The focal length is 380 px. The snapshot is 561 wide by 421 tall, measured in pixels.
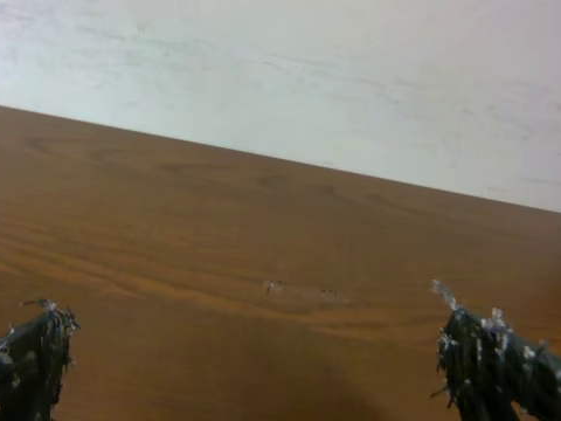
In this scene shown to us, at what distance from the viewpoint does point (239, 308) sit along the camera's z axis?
329 mm

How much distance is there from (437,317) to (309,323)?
0.134m

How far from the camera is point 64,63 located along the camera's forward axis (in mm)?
544

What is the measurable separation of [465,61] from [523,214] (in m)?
0.263

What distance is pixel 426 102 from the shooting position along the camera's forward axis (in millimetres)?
580

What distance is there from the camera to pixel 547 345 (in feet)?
1.243

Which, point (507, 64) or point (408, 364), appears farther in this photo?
point (507, 64)

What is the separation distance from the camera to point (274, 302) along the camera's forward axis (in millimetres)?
344

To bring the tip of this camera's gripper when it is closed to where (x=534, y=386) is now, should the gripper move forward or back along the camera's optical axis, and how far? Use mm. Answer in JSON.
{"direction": "back", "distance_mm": 25}

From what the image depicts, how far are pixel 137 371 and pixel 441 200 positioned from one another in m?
0.517

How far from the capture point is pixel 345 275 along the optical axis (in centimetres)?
40.1

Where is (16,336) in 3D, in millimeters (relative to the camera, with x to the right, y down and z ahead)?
(-56, 27, 76)

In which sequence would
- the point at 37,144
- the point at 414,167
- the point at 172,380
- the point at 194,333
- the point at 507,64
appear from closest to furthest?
1. the point at 172,380
2. the point at 194,333
3. the point at 37,144
4. the point at 507,64
5. the point at 414,167

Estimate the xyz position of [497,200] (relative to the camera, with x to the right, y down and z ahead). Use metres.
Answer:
(0.358, -0.017, 0.663)

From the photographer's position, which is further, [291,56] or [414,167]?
[414,167]

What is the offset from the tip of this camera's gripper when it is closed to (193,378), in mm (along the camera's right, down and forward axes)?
(-52, 84, 168)

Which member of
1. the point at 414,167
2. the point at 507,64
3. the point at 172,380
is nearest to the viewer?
the point at 172,380

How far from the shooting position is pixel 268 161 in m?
0.605

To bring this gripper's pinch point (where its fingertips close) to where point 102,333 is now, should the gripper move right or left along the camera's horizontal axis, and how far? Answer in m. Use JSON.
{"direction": "left", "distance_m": 0.125}

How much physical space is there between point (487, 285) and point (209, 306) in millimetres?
315

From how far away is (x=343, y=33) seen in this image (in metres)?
0.532

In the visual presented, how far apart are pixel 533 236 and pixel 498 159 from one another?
13.0cm

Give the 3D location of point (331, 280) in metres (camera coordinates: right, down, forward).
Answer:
(0.050, 0.070, 0.391)

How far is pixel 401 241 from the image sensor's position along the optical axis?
48.5 cm

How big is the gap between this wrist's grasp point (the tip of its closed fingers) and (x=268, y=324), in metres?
0.235

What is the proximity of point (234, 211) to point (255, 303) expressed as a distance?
0.153 metres

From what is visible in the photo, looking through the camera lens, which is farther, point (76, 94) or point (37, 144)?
point (76, 94)
